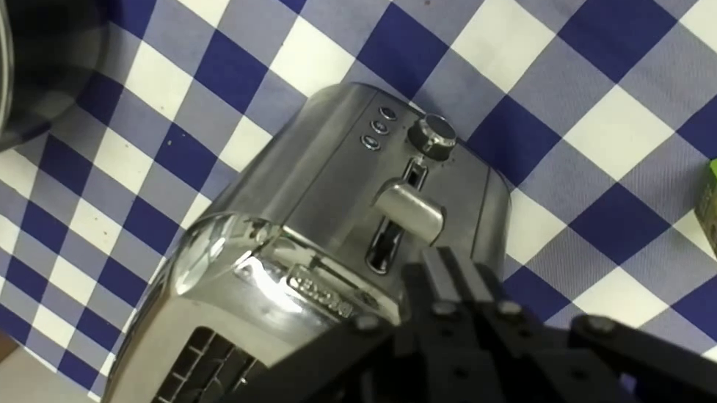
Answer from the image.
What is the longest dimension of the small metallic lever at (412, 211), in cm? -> About 3.2 cm
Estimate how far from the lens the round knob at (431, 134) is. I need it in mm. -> About 289 mm
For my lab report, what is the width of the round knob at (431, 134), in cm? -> About 2.4 cm
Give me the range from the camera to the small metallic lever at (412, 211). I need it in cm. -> About 23.2 cm
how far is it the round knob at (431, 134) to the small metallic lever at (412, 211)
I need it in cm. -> About 7.4 cm
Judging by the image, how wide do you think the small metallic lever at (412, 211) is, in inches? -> About 0.6 in
